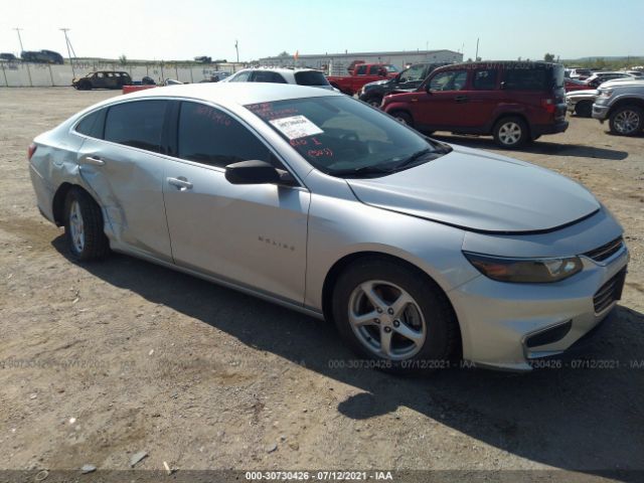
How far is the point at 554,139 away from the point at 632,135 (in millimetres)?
1797

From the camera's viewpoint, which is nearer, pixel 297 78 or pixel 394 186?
pixel 394 186

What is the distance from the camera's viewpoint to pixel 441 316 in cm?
255

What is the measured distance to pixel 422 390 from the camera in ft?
9.15

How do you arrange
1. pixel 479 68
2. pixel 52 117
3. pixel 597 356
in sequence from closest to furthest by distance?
pixel 597 356 < pixel 479 68 < pixel 52 117

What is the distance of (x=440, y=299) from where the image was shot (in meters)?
2.55

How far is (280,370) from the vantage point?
3021mm

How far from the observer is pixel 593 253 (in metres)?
2.59

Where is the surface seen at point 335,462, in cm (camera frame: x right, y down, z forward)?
(6, 103, 234)

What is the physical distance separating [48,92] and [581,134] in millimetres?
35295

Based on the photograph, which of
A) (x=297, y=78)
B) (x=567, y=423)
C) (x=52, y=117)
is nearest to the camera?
(x=567, y=423)

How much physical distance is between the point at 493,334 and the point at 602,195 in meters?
5.35

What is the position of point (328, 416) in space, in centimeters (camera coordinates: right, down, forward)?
(3, 92, 263)

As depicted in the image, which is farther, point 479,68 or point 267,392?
point 479,68

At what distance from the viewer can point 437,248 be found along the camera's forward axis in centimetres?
251

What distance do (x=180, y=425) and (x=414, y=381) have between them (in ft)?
4.23

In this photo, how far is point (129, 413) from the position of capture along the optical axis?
2.69m

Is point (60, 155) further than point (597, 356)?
Yes

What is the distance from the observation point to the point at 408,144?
3.71 meters

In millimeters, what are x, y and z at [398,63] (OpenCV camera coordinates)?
(7637, -17619, 49750)

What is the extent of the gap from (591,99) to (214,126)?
16.8m

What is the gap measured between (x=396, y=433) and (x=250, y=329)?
1.35 metres

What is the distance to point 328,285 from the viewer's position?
2994 millimetres
